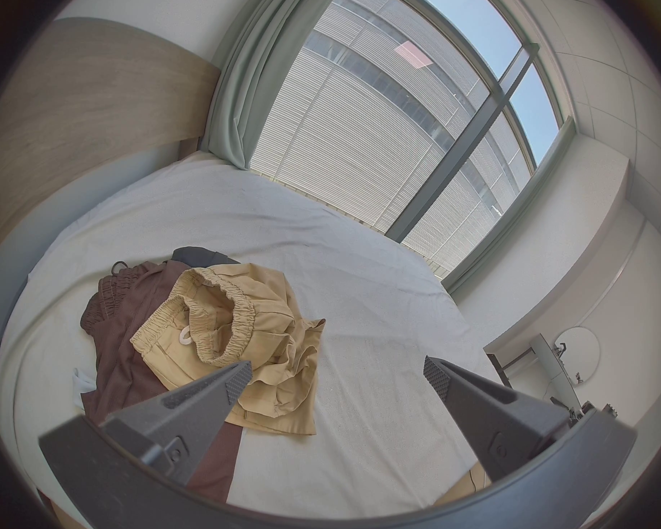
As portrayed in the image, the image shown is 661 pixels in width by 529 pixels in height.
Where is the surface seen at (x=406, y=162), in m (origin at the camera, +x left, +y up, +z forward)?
(-0.577, 0.782, 1.259)

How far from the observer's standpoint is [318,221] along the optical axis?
957 mm

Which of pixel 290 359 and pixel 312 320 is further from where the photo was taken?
pixel 312 320

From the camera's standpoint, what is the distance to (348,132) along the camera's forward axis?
1060 millimetres

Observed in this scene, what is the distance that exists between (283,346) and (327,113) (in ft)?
4.150

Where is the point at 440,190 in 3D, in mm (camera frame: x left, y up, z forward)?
(-877, 601, 1300)

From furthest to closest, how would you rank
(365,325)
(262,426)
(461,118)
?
(461,118) → (365,325) → (262,426)

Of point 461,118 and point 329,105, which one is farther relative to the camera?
point 461,118

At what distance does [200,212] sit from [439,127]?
1.630 meters

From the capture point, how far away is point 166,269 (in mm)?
268

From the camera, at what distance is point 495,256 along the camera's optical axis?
159.5cm

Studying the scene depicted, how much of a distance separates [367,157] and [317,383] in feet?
4.429

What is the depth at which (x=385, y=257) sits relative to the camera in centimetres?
109.5

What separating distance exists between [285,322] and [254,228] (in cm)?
44.7

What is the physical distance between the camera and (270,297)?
285 millimetres

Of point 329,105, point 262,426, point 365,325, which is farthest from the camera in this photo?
point 329,105

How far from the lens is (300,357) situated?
1.067 ft

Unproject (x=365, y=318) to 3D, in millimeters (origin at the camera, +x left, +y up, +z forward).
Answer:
(-112, -172, 572)

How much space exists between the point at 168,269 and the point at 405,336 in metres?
0.696

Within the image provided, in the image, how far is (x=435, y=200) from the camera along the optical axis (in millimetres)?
1358

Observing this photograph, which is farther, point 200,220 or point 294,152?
point 294,152

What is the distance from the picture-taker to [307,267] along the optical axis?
0.609 metres

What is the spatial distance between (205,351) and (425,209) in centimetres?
162.4
